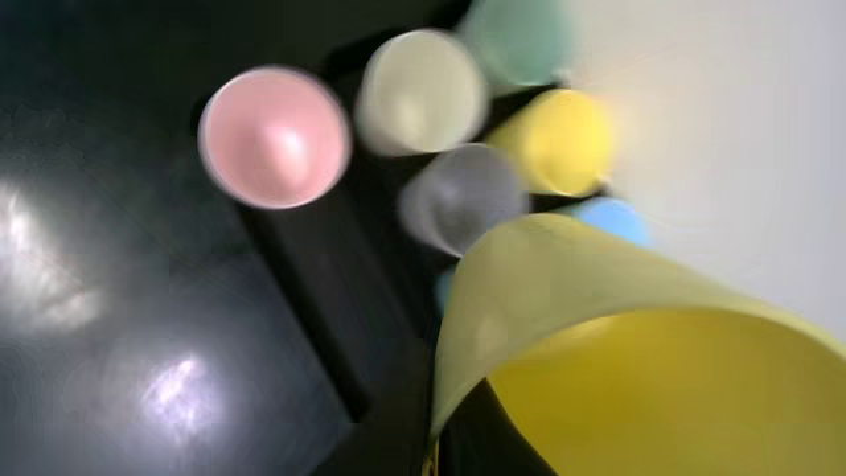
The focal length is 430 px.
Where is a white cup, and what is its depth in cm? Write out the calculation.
Location: (421, 110)
Edge pixels: (413, 32), (427, 153)
Span in the image = sqrt((427 - 413)**2 + (153 - 32)**2) = 122 px
Real span ~ 7.7 cm
Distance from the camera = focal length * real span / span in the image = 430 * 7.7 / 122 = 27.1 cm
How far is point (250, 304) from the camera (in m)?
0.314
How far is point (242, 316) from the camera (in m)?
0.312
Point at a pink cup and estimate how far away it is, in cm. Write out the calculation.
Location: (274, 130)
Edge pixels: (203, 161), (344, 115)
Span in the image = sqrt((344 - 203)**2 + (161 - 115)**2) = 148 px
Real span ~ 8.1 cm
Distance from the camera = focal length * real span / span in the image = 430 * 8.1 / 148 = 23.5 cm
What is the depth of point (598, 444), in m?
0.126
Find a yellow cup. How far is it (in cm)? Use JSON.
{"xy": [557, 138], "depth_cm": 32.7}
